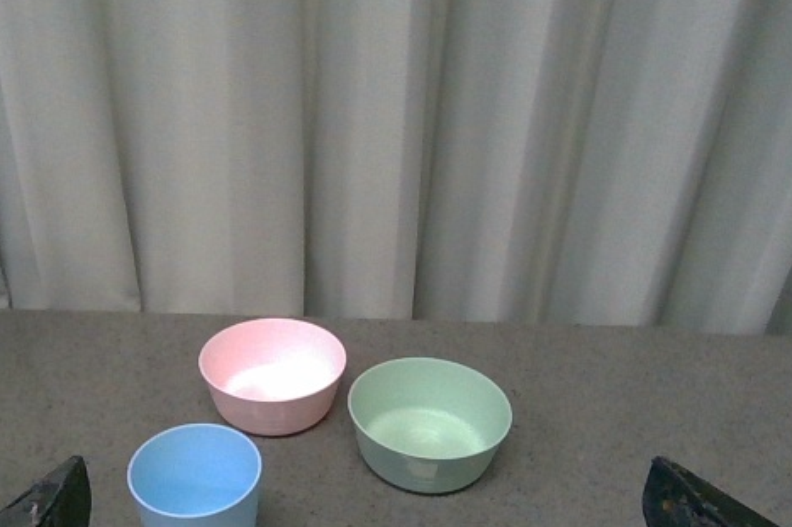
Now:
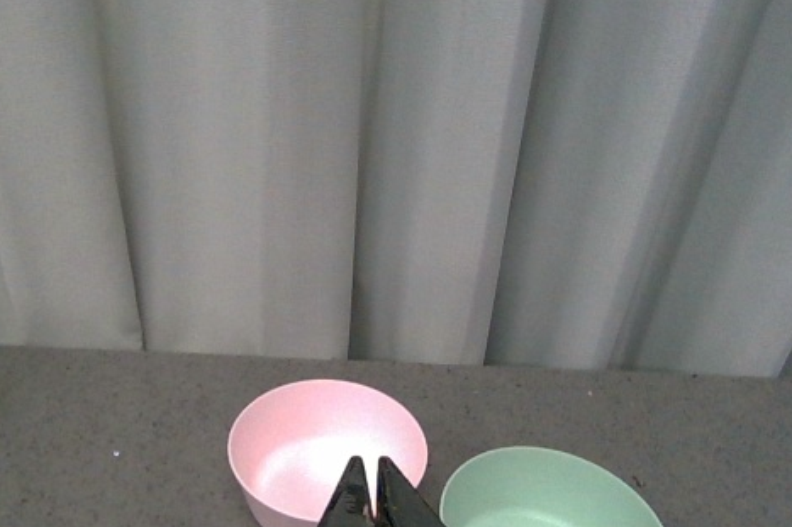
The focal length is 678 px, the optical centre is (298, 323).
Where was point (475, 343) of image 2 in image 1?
[402, 302]
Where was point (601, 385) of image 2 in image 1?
[502, 332]
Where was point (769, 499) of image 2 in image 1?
[613, 403]
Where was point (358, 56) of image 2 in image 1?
[297, 78]
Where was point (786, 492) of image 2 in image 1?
[627, 398]
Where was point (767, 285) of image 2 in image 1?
[628, 250]
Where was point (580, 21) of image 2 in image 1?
[462, 50]
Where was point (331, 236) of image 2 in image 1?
[284, 215]
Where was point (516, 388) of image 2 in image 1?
[433, 335]
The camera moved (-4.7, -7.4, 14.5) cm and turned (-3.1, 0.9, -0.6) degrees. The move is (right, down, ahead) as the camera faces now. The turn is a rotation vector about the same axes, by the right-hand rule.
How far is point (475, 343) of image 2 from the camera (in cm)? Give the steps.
In image 1: (402, 302)
Lens distortion: small
Without the rotation = (402, 302) rotated by (3.1, -0.9, 0.6) degrees = (392, 266)
Shift in x = 392 − 475 = -83 px
Pixels from centre = 392 − 298 = 94 px
Depth = (focal length × move right − pixels from centre × move ahead) / shift = (678 × (-4.7) − 94 × 14.5) / (-83) = (-3186.6 − 1363) / (-83) = -4549.6 / (-83) = 54.8 cm
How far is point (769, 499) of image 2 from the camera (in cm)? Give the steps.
In image 1: (613, 403)
Lens distortion: small
Without the rotation = (613, 403) rotated by (3.1, -0.9, 0.6) degrees = (598, 369)
Shift in x = 598 − 769 = -171 px
Pixels from centre = 598 − 298 = 300 px
Depth = (focal length × move right − pixels from centre × move ahead) / shift = (678 × (-4.7) − 300 × 14.5) / (-171) = (-3186.6 − 4350) / (-171) = -7536.6 / (-171) = 44.1 cm
